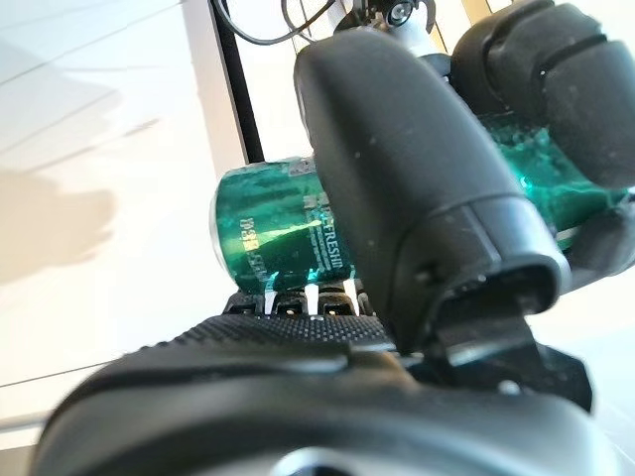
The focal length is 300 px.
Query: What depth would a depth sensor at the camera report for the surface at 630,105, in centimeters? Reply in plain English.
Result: The range from the camera to the surface at 630,105 is 7.8 cm.
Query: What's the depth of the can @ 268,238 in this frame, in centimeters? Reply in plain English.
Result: The can @ 268,238 has a depth from the camera of 11.3 cm.
